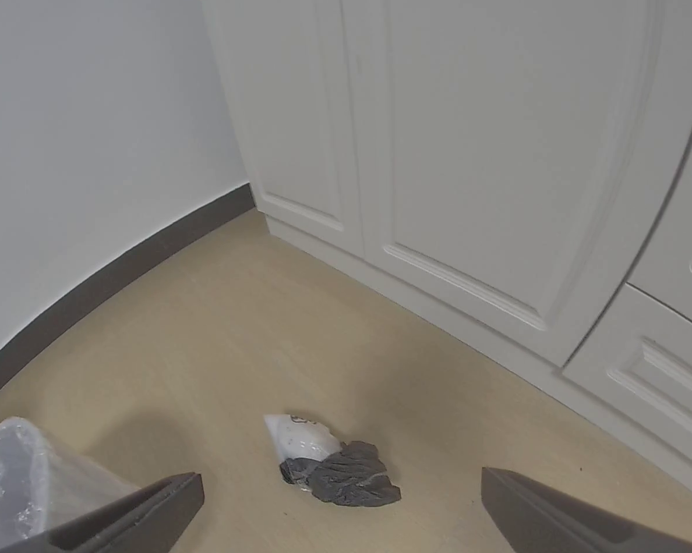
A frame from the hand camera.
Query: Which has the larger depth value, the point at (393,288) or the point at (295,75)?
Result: the point at (393,288)
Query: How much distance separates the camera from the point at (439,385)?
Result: 47.6 cm
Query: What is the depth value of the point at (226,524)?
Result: 32.1 cm
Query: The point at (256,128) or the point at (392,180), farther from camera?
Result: the point at (256,128)
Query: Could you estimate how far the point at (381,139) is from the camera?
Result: 41.9 cm
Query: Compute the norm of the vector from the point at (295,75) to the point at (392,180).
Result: 24.4 cm
